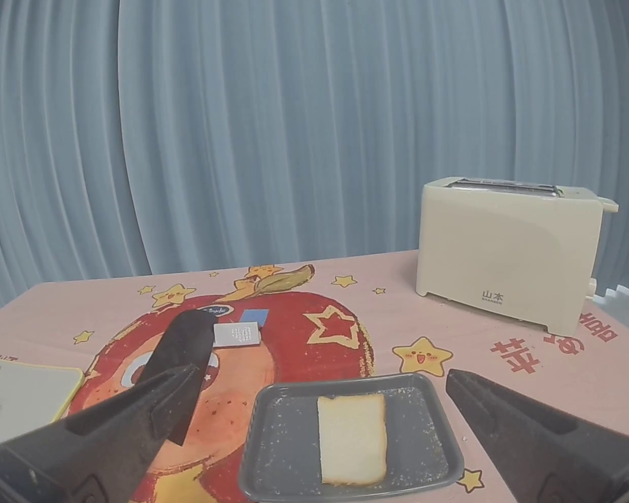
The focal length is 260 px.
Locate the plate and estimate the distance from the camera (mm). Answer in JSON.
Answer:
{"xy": [275, 483], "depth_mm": 147}

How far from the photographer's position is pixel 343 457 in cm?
15.9

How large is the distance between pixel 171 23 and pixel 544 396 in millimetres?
1349

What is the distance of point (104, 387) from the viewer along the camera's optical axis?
9.38 inches

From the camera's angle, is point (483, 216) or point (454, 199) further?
point (454, 199)

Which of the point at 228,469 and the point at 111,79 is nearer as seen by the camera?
the point at 228,469

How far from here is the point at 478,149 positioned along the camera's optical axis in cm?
92.4

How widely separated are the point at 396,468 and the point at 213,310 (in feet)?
1.068

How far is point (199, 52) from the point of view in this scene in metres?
0.800

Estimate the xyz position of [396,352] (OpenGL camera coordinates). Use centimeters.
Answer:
(8.8, -11.0, -27.0)

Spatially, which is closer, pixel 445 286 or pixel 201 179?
pixel 445 286

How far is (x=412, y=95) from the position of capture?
861 millimetres

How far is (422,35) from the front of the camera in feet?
2.539

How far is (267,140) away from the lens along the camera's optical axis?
901 millimetres

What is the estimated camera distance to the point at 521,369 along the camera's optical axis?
210mm

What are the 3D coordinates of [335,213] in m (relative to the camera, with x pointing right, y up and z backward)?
(0.081, 0.145, -1.003)

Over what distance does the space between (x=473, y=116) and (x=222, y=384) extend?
3.857 feet

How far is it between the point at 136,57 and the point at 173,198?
59.1cm
